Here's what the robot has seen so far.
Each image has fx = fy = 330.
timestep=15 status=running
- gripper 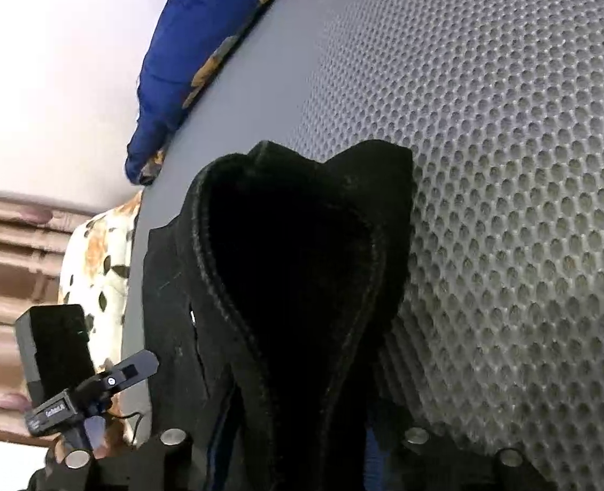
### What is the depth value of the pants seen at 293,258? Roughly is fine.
around 10 cm

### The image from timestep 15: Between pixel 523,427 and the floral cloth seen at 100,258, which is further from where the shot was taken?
the floral cloth seen at 100,258

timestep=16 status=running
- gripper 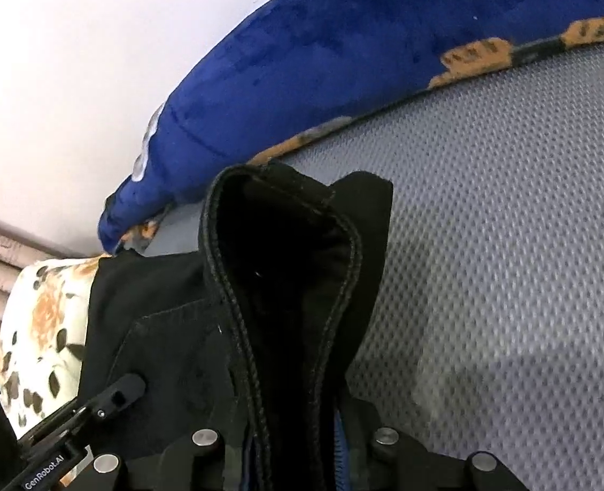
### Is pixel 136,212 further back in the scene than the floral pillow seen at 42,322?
no

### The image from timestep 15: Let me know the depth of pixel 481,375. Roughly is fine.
around 8 cm

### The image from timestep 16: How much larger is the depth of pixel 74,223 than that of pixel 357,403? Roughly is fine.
around 62 cm

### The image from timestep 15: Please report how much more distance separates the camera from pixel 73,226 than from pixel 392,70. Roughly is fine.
around 90 cm

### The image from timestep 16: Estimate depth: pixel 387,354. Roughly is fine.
around 17 cm

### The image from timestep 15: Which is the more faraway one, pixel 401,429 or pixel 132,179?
pixel 132,179

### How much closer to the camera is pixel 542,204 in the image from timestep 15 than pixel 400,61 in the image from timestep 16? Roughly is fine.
13 cm

